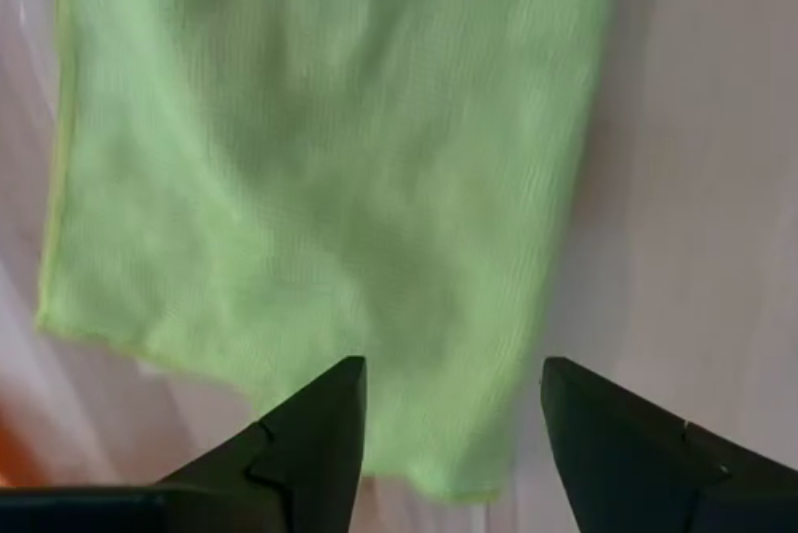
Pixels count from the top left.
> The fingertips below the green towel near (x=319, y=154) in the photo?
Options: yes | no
yes
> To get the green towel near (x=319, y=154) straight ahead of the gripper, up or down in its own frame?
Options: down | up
up
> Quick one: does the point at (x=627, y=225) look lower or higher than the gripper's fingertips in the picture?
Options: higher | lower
higher
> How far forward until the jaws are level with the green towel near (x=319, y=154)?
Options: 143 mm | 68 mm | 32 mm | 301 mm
68 mm
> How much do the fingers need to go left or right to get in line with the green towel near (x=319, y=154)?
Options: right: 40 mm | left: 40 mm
left: 40 mm
